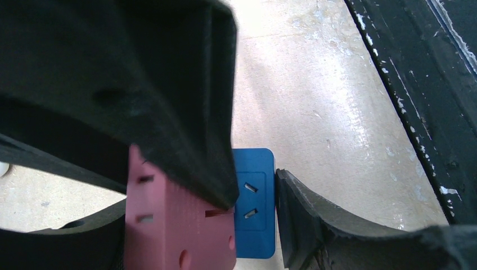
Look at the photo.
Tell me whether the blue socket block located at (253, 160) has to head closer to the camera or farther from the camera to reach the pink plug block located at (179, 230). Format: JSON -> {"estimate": "closer"}
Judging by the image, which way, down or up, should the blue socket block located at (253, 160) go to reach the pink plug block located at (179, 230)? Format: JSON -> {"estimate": "down"}
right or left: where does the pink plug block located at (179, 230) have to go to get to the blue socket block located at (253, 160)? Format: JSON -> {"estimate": "right"}
